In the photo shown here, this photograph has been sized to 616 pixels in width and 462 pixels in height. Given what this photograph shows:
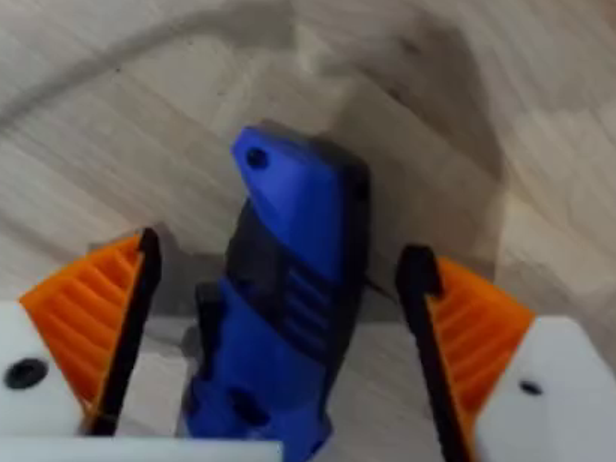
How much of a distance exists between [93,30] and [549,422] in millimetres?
175

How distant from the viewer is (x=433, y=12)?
0.173 m

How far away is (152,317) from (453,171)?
12.6 cm

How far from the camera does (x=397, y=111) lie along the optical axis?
0.185m

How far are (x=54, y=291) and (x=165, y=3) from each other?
0.097m

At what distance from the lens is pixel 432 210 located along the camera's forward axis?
0.198 meters

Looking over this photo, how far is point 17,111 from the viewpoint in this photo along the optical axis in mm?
182

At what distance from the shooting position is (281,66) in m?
0.178

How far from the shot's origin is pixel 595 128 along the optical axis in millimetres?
188

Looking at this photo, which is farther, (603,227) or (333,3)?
(603,227)

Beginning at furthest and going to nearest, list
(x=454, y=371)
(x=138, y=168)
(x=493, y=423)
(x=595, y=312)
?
(x=595, y=312) → (x=138, y=168) → (x=454, y=371) → (x=493, y=423)

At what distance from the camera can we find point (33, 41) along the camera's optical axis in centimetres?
17.4

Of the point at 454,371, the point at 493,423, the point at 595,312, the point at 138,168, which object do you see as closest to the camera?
the point at 493,423

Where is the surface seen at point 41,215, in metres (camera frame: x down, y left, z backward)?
(-0.006, 0.098, -0.196)

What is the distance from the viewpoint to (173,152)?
0.188 metres

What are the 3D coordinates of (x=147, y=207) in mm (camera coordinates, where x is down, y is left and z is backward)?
(-8, 58, -196)

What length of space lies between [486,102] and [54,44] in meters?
0.142

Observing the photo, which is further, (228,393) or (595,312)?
(595,312)

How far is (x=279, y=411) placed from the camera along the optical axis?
0.183 meters

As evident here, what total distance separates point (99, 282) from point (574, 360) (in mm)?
147

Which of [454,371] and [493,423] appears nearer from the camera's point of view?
[493,423]

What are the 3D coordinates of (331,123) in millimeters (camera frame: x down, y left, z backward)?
(-36, -8, -186)

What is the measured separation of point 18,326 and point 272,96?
10.6cm
